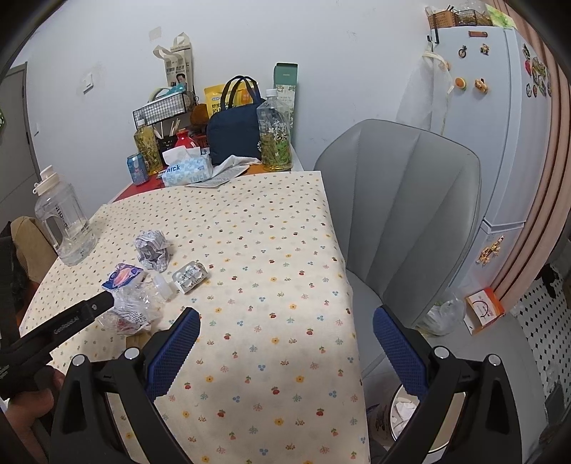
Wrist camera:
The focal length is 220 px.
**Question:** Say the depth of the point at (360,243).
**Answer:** About 62.2 cm.

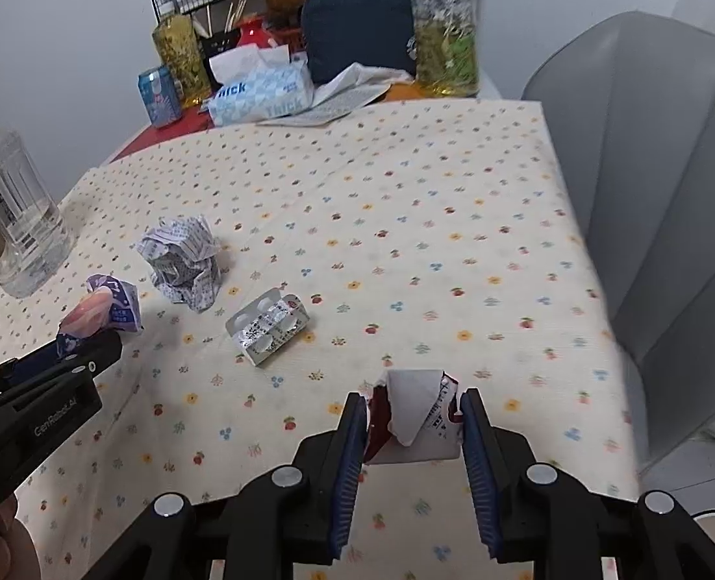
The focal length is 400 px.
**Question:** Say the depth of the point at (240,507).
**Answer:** About 6.7 cm.

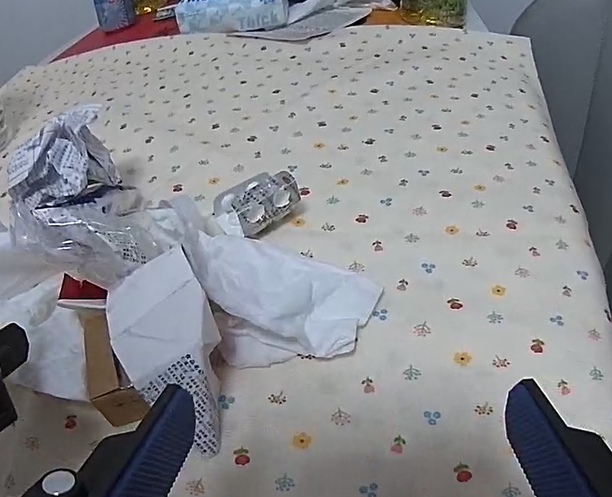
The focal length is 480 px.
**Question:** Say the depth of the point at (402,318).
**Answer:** About 22.5 cm.

